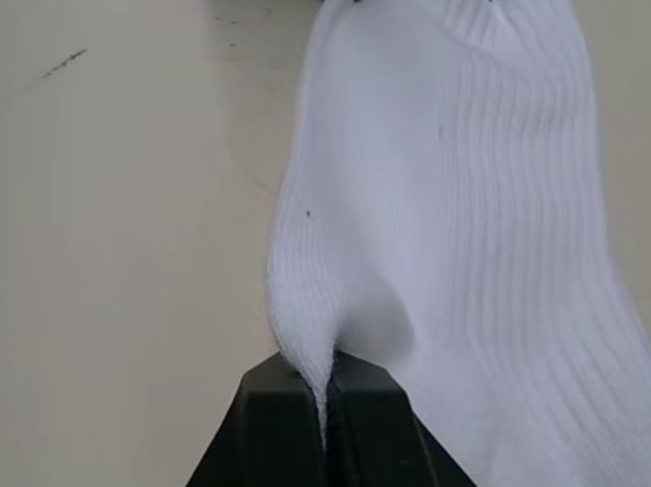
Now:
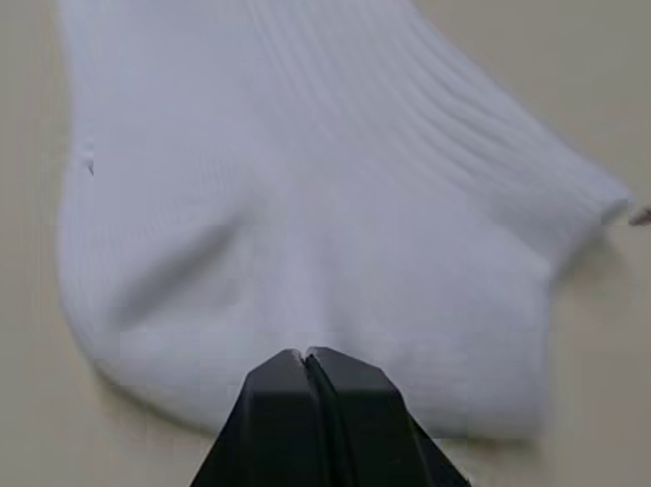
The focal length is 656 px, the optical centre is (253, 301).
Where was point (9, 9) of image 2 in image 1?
[60, 108]
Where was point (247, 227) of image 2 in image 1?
hidden
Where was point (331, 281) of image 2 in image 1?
hidden
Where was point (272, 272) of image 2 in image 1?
hidden
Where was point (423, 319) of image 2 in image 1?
out of view
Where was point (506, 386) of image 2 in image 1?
out of view
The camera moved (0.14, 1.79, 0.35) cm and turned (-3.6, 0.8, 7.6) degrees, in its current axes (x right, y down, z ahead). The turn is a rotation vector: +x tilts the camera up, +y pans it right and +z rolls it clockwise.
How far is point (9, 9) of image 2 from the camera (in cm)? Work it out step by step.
Match in image 1: (60, 108)
Lens distortion: small
With the camera's turn undone = (60, 108) rotated by (3.6, -0.8, -7.6) degrees = (19, 90)
Parallax in y = 90 - 9 = 81 px
Pixels from centre = 90 - 301 = -211 px
Depth = (focal length * move down - pixels from centre * move ahead) / parallax = (656 * 1.79 - (-211) * 0.35) / 81 = (1174.24 - (-73.85)) / 81 = 1248.09 / 81 = 15.4 cm
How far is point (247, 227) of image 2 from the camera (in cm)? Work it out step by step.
Match in image 1: hidden, so can't triangulate
Depth by eye ≈ 11.6 cm
